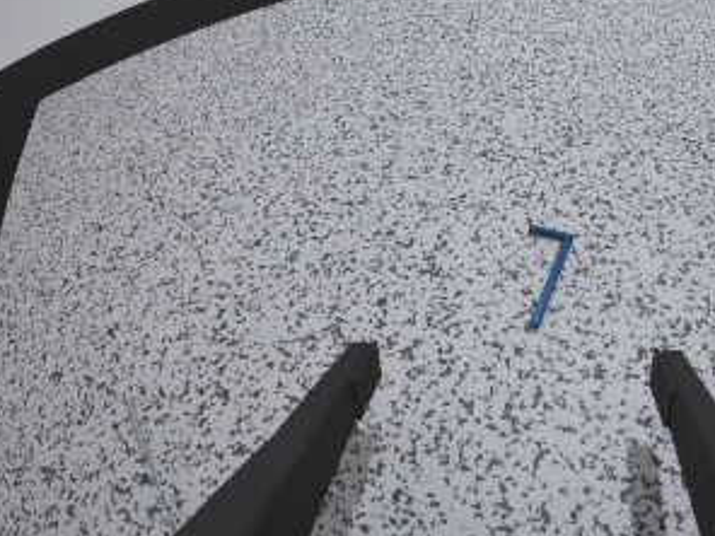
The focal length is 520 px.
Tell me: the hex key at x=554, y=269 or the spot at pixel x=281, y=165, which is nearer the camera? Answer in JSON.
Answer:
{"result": "hex key at x=554, y=269"}
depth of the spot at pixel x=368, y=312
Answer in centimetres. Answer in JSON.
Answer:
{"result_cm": 19.7}
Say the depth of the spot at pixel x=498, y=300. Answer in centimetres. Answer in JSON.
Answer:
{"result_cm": 18.8}
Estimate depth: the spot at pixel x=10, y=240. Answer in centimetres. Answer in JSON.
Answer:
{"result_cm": 29.6}
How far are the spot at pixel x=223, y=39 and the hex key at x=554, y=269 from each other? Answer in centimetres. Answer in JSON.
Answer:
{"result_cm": 41.9}
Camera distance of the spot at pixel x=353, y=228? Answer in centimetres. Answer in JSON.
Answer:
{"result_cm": 23.3}
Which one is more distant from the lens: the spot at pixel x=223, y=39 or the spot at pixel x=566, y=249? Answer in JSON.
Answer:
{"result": "spot at pixel x=223, y=39"}
